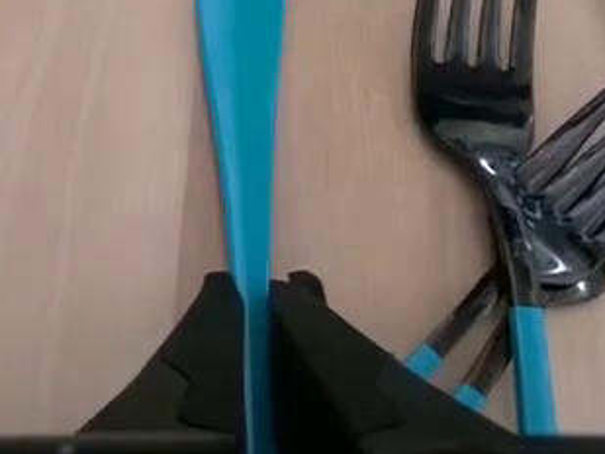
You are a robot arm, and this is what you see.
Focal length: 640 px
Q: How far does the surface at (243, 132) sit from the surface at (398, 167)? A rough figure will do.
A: 3 centimeters
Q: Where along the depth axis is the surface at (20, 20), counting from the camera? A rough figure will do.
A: 11 centimeters
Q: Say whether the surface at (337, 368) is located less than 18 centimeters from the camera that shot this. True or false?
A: true
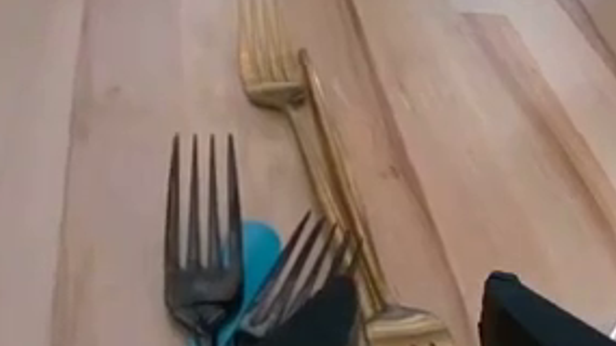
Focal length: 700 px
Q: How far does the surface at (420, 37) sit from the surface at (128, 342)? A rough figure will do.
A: 23 centimeters
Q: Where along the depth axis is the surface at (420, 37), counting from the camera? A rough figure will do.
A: 37 centimeters
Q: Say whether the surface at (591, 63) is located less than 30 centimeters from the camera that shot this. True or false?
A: false
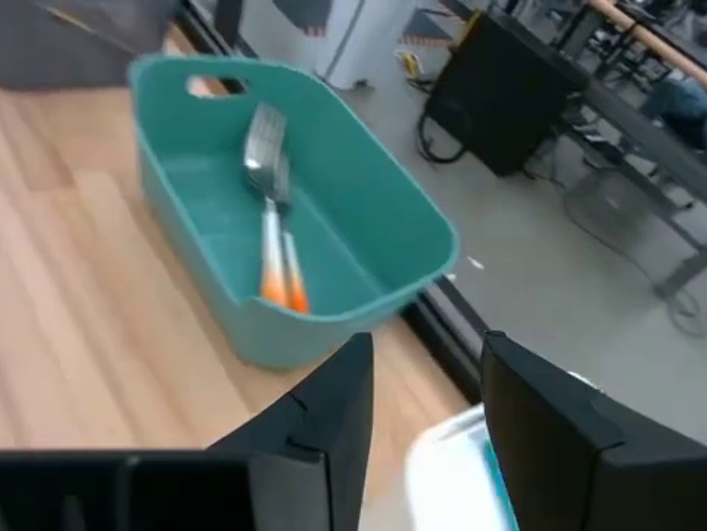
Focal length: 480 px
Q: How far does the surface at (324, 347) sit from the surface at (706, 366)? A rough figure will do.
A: 234 centimeters
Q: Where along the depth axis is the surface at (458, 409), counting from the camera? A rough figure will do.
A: 31 centimeters
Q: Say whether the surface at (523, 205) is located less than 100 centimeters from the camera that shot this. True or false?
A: false
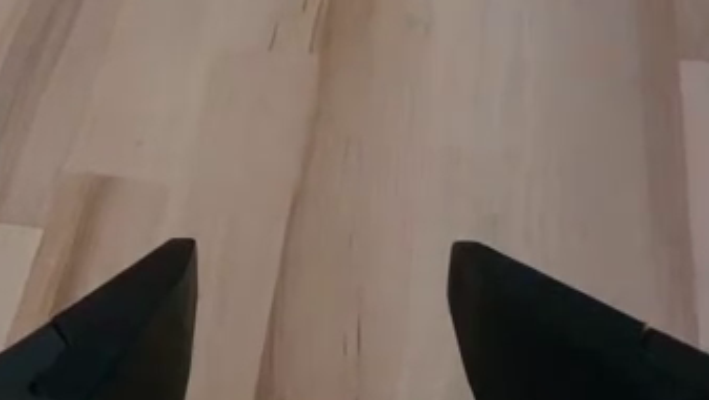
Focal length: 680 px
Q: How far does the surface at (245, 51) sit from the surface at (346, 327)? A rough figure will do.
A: 12 centimeters
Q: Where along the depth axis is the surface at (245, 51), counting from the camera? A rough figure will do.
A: 28 centimeters
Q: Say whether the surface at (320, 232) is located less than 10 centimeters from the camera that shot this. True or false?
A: false
